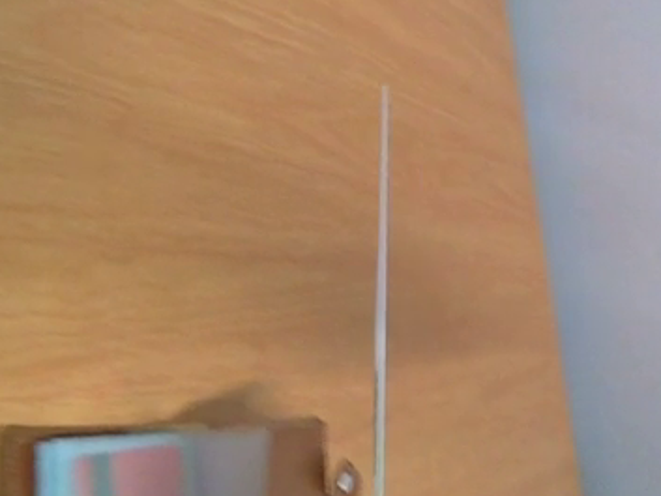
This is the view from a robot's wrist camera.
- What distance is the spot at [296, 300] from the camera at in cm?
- 44.2 cm
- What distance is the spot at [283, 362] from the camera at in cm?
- 42.1 cm
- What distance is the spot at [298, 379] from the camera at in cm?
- 42.8 cm
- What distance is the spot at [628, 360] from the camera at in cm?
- 74.1 cm
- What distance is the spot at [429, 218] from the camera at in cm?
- 59.1 cm
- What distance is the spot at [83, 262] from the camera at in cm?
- 33.5 cm
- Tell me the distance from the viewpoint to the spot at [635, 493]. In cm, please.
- 73.1 cm
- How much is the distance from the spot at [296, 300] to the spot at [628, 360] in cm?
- 45.4 cm
